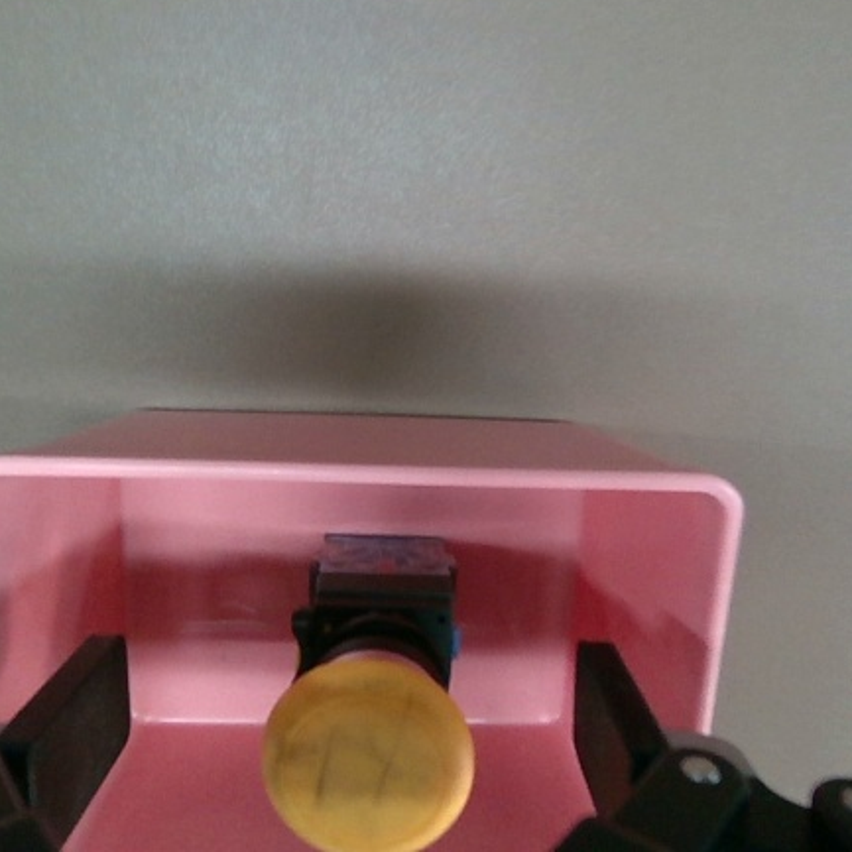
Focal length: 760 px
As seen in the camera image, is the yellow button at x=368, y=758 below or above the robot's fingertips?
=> Below.
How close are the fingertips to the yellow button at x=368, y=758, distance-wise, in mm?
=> Approximately 32 mm.
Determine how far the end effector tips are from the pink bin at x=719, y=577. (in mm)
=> Approximately 76 mm.
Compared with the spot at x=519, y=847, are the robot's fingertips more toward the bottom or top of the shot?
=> Top.
